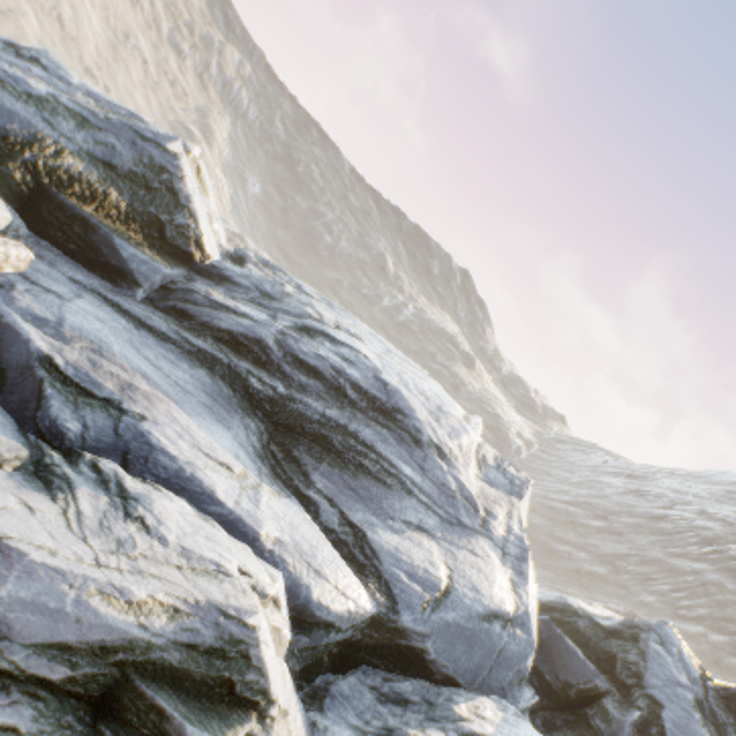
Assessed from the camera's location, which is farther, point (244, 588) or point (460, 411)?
point (460, 411)

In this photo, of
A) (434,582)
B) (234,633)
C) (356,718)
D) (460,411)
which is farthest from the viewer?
(460,411)

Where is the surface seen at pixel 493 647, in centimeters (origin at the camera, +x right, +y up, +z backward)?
(289, -647, -1421)

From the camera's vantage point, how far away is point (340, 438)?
1633cm

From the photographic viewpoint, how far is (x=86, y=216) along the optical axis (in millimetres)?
16596

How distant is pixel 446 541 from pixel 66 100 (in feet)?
46.6

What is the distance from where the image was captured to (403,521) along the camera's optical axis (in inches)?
604

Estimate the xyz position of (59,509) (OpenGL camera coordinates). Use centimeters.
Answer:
(-379, -178, -802)

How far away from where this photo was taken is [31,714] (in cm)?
615

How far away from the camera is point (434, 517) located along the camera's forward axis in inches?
639

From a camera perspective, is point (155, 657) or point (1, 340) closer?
point (155, 657)

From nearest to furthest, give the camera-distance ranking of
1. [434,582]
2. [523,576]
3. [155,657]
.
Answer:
[155,657], [434,582], [523,576]

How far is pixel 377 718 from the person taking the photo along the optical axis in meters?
11.9

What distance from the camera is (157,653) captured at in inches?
274

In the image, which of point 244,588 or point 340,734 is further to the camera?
point 340,734

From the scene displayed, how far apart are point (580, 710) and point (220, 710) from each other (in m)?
14.4

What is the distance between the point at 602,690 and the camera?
1723 centimetres

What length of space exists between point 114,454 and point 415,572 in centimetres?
679

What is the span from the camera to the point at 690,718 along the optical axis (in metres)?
16.4

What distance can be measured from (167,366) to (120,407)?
3181 millimetres

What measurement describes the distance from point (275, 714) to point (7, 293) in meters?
9.25

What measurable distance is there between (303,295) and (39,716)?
1835 cm

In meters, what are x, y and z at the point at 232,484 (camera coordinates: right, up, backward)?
(-2.51, -2.24, -12.06)
